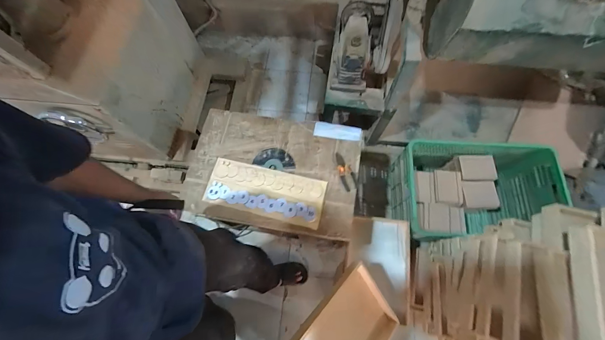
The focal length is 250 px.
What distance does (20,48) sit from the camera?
688 millimetres

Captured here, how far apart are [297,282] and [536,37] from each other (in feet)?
4.062

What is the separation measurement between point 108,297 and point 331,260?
3.408 ft

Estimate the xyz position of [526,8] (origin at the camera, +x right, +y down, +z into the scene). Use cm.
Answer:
(61.2, -44.1, 69.5)

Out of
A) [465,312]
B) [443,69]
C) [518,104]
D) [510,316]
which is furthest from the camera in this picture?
[443,69]

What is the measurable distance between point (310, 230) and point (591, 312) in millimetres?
611

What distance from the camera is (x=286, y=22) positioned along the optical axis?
161.2cm

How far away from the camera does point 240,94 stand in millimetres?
1543

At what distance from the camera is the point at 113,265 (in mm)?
286

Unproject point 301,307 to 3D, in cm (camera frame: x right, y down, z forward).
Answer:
(-0.3, 63.1, 116.8)

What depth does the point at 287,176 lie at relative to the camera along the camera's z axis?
0.877m

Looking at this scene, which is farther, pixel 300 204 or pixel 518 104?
pixel 518 104

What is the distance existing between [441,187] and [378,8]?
3.213ft

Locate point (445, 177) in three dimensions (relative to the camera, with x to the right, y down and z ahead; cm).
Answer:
(63.8, 3.2, 113.1)

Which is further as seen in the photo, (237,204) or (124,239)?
(237,204)

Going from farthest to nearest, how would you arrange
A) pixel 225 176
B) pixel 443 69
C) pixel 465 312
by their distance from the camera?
pixel 443 69, pixel 225 176, pixel 465 312

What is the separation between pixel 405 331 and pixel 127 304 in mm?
1133

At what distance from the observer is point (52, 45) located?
0.816 meters

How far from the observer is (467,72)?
4.683ft

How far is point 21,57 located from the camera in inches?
27.28

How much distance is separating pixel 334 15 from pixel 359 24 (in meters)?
0.666

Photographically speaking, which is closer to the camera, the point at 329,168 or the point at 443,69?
the point at 329,168

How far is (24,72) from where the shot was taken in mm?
715
